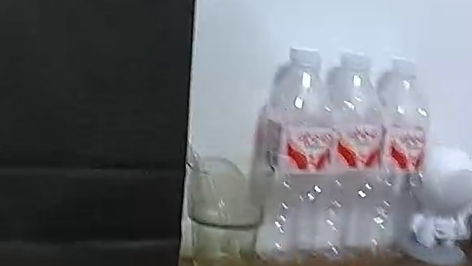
Would a ruler show the plastic bottle near x=297, y=138 as wider than 7.1 inches? Yes or no? -> No
What's the biggest dimension of the plastic bottle near x=297, y=138? Report lengths in inches. -> I'd say 9.0 inches.
What depth does the camera see the plastic bottle near x=297, y=138 at? Report lengths in inches. -> Depth: 23.6 inches.
